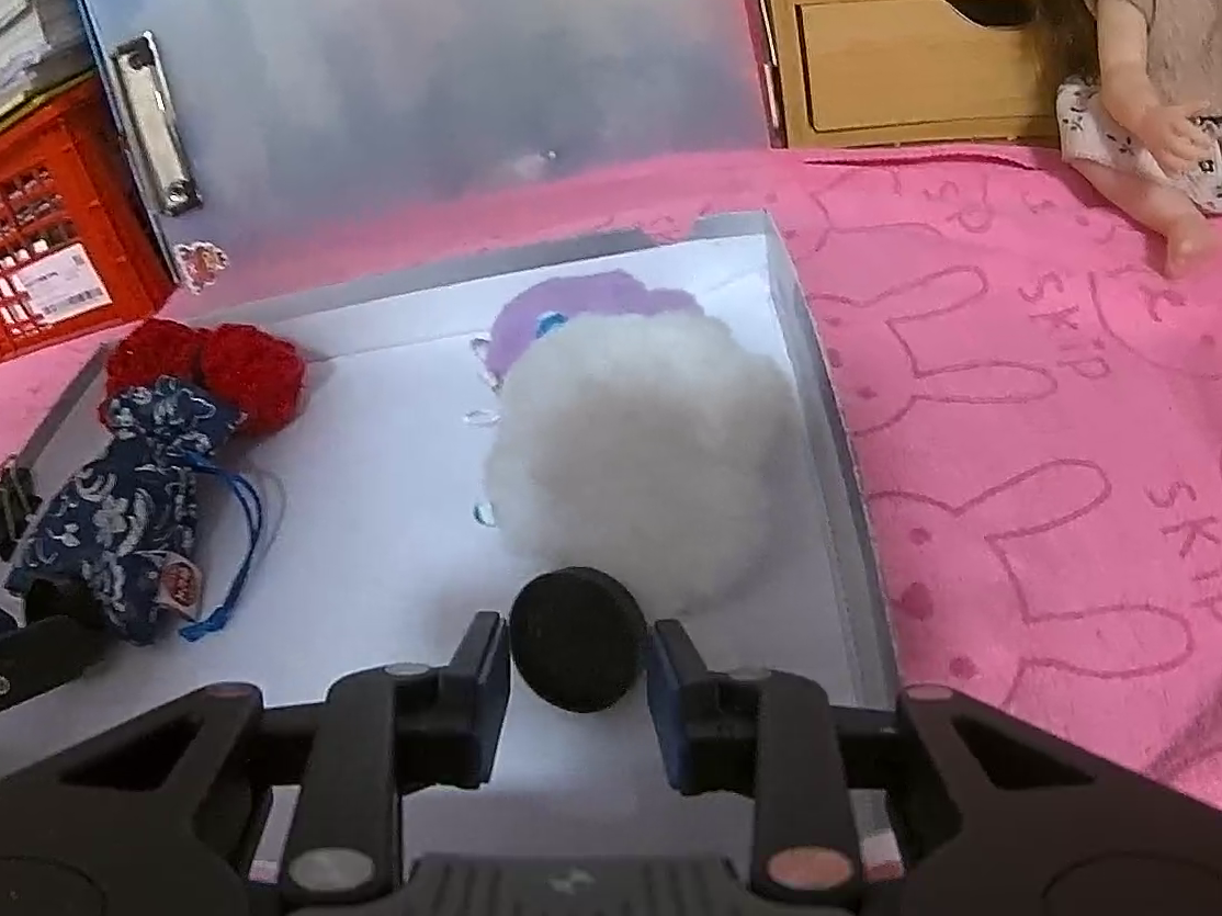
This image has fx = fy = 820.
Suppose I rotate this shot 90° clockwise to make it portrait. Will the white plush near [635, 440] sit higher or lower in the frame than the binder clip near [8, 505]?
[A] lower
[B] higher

A

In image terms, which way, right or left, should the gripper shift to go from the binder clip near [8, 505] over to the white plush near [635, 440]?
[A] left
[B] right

B

